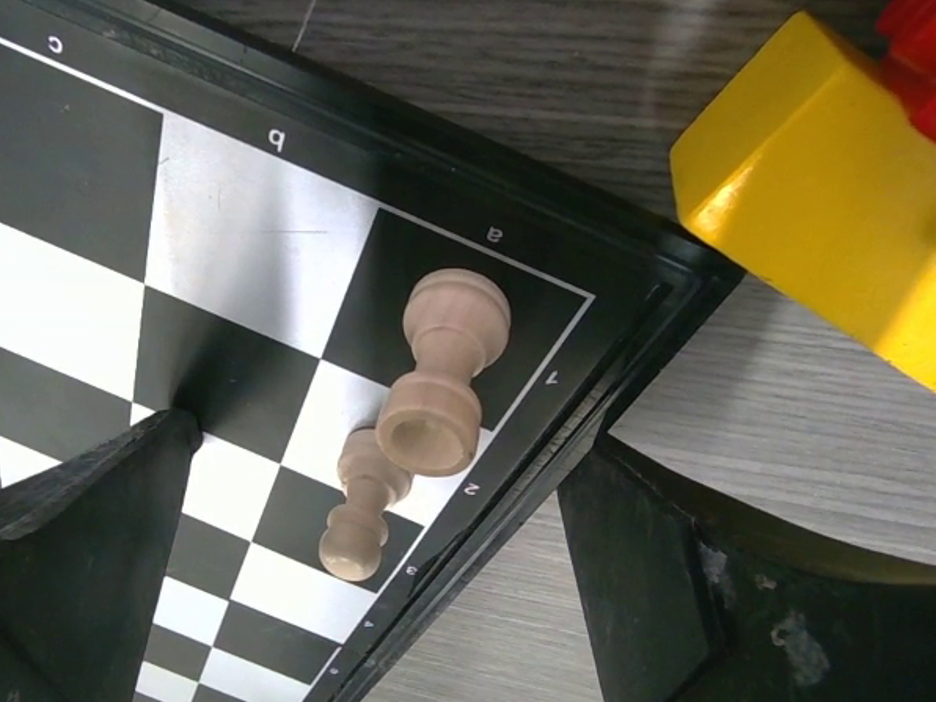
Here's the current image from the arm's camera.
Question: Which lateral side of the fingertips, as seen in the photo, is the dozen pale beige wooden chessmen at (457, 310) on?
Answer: right

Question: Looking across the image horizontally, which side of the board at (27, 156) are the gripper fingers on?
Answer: right

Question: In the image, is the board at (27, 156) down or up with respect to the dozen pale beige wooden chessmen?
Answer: up

